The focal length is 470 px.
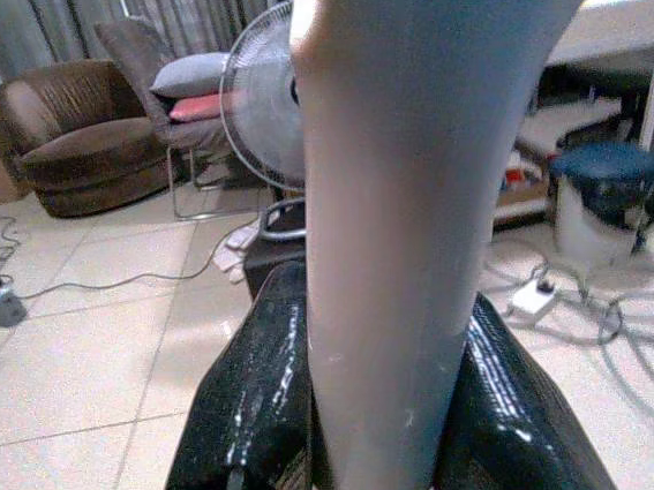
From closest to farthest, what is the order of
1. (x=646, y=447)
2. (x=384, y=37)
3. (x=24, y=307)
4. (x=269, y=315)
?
(x=384, y=37) < (x=269, y=315) < (x=646, y=447) < (x=24, y=307)

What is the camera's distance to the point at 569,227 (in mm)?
1240

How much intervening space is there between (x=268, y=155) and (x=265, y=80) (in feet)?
0.500

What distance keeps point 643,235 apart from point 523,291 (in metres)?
0.369

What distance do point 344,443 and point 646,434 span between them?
100.6cm

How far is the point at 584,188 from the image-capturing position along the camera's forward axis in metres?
1.149

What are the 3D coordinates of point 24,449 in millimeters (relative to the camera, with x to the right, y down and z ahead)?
(-652, 441, 1005)

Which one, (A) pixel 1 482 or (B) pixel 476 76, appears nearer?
(B) pixel 476 76

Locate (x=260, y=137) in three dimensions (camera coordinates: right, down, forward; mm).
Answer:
(-141, -226, 989)

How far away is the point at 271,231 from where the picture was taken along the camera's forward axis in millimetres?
1076

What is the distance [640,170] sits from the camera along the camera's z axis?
110.7 cm

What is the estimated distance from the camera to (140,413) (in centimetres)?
104.4

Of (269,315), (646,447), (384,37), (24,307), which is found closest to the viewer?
(384,37)

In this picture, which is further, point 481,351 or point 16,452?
point 16,452

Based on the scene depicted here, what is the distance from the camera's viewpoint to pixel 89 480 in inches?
36.12

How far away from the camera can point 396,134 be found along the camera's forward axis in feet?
0.172

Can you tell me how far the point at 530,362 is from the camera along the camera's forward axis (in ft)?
0.251

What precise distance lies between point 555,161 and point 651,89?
1.144 feet

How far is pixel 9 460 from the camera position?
98.4cm

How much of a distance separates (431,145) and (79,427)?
1205 mm

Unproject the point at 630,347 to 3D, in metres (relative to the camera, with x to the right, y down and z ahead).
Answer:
(0.646, 0.219, 0.995)

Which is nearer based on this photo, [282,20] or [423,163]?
[423,163]
